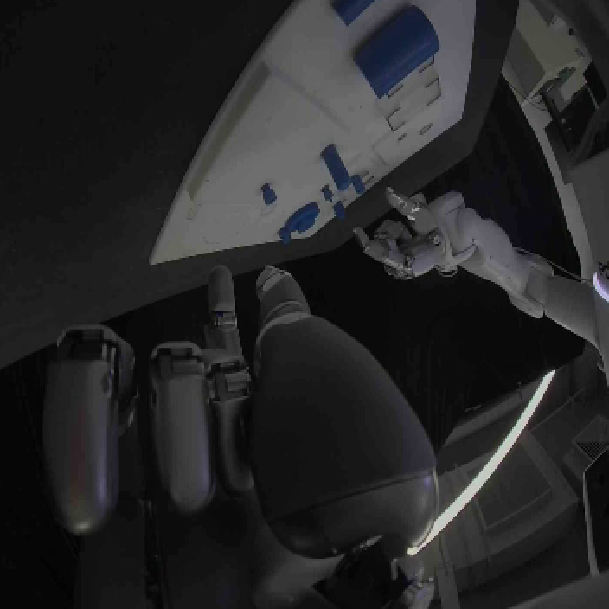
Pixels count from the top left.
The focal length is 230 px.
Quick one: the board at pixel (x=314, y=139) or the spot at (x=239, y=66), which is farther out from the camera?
board at pixel (x=314, y=139)
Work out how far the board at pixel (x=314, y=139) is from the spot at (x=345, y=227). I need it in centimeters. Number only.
51.2
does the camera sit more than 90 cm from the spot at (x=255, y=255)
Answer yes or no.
no
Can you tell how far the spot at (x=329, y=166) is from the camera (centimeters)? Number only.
22.7
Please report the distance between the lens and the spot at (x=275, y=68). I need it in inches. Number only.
4.9
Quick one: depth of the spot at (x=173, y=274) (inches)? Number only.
11.9
